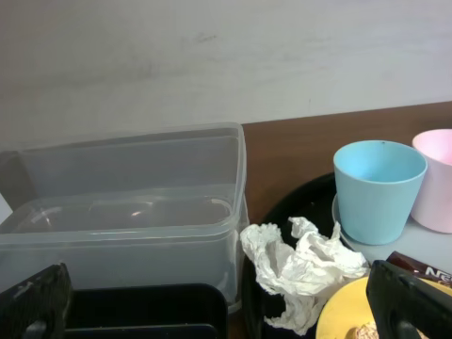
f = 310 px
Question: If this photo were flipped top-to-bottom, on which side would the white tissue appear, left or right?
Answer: Right

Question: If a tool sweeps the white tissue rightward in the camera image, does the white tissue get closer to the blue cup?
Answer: Yes

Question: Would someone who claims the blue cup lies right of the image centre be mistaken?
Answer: No

